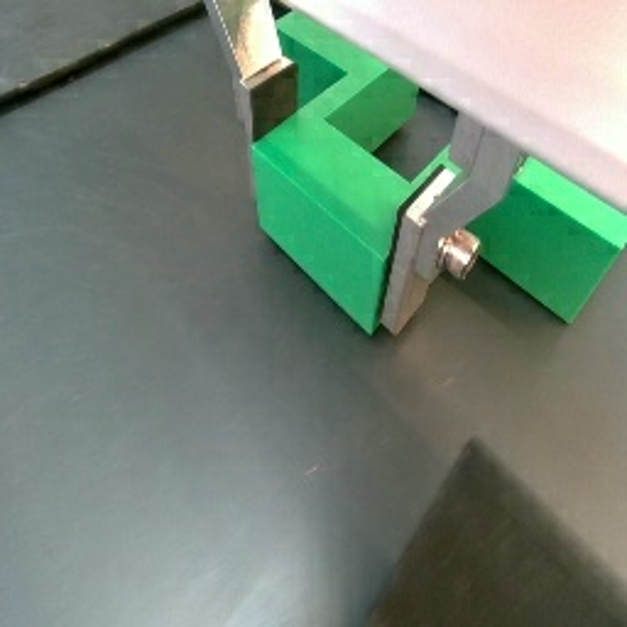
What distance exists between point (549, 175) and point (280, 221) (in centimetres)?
10.5

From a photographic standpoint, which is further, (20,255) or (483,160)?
(20,255)

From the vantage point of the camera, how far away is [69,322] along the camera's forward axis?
0.15 metres

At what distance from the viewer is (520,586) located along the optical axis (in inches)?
2.89

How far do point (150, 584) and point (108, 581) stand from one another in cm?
1.2

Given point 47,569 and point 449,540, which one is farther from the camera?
point 47,569

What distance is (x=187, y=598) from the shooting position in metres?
0.10

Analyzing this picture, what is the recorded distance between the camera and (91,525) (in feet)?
0.37

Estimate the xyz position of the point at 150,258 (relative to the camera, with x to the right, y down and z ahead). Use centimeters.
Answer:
(-6.6, -1.9, 16.3)

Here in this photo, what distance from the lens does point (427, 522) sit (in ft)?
0.28

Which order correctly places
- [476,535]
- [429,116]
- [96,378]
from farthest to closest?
1. [429,116]
2. [96,378]
3. [476,535]

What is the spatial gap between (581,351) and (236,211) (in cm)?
14.5

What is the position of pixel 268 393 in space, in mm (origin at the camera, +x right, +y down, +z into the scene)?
(-13, 20, 132)

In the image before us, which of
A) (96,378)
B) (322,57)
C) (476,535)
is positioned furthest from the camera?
(322,57)

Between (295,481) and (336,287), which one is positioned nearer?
(295,481)

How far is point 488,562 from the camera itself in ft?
0.25

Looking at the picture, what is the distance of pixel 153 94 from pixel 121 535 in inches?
7.64

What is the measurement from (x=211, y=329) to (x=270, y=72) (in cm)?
7.7

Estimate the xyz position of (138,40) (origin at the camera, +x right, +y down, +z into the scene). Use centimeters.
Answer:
(-11.5, -14.3, 26.2)

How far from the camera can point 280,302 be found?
0.494ft

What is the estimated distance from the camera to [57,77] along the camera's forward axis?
0.23m

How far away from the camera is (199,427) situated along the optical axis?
12.6cm

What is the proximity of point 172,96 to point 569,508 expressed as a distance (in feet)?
0.79
